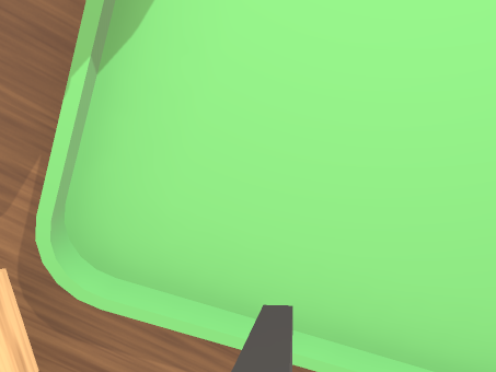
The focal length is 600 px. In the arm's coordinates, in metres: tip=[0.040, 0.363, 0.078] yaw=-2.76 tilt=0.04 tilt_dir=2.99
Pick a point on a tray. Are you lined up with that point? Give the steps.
Tray: at (367, 134)
Going straight down, the gripper lands at: (379, 134)
Gap right in the picture ≈ -0.005 m
Gap up in the picture ≈ 0.000 m
Picture right, in the arm's axes = (cos(yaw), sin(yaw)) = (cos(-2.76), sin(-2.76)) = (-0.928, -0.372)
Picture up, in the arm's axes = (-sin(yaw), cos(yaw)) = (0.372, -0.928)
Move = gap right × picture right + gap up × picture up = -0.005 × (-0.928, -0.372) + 0.000 × (0.372, -0.928) = (0.005, 0.002) m
Goal = tip + move = (0.040, 0.363) + (0.005, 0.002) = (0.045, 0.365) m
Length of the move = √(0.005² + 0.002²) = 0.005 m
Lined up (within 0.02 m)? 0.005 < 0.02, so yes
